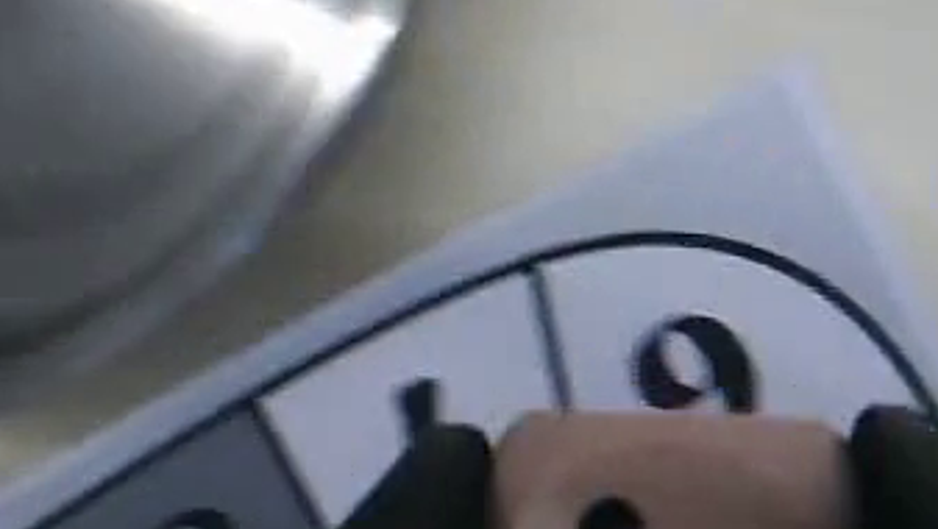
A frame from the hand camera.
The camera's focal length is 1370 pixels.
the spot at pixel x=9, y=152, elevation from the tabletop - 0.000 m.
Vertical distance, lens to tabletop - 0.236 m.
